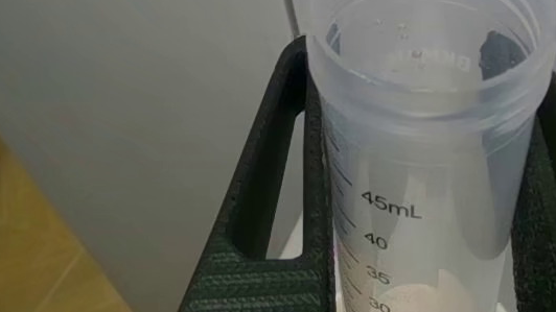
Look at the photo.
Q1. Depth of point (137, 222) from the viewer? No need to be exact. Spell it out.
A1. Eighty-one centimetres

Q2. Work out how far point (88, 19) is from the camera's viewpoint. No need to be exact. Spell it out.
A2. Fifty-two centimetres

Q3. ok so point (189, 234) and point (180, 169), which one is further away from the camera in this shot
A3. Point (189, 234)

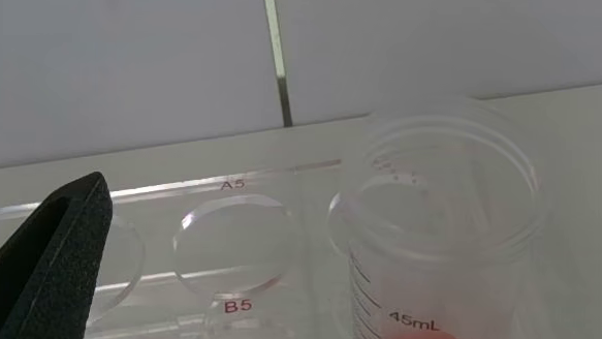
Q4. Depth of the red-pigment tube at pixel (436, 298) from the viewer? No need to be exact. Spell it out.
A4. Ten centimetres

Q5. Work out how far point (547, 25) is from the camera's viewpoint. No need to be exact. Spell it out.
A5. Twenty-eight centimetres

